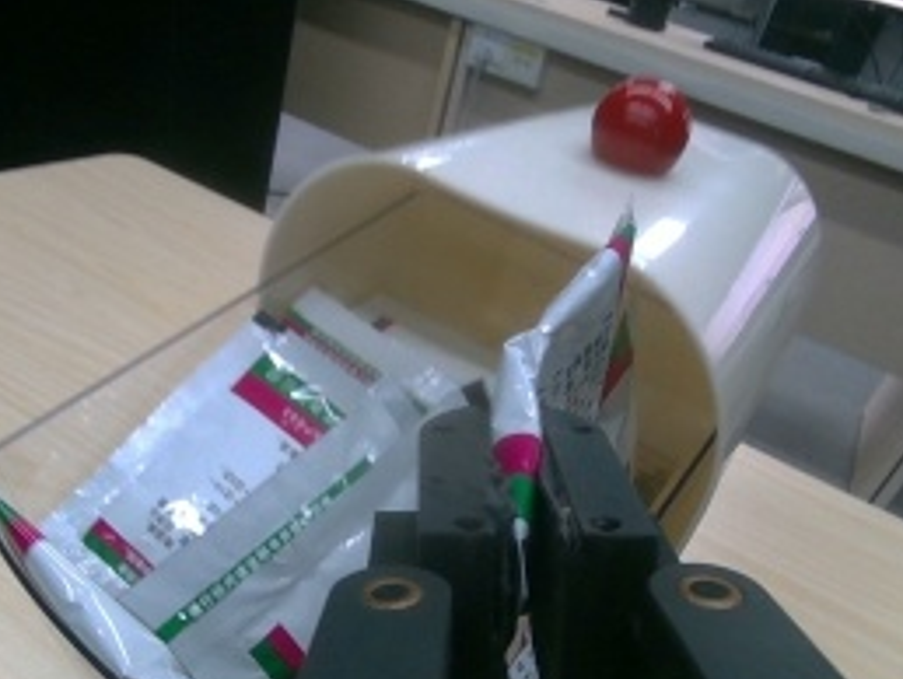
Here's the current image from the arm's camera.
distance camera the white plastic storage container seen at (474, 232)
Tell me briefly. About 24.8 cm.
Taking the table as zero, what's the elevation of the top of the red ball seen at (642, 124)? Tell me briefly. It reaches 23.3 cm.
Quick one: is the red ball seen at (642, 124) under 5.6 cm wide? Yes
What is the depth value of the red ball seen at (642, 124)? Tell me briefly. 19.5 cm from the camera.
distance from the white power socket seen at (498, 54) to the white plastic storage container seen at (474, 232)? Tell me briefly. Around 153.0 cm.
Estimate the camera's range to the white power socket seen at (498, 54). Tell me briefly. I'd say 159.7 cm.
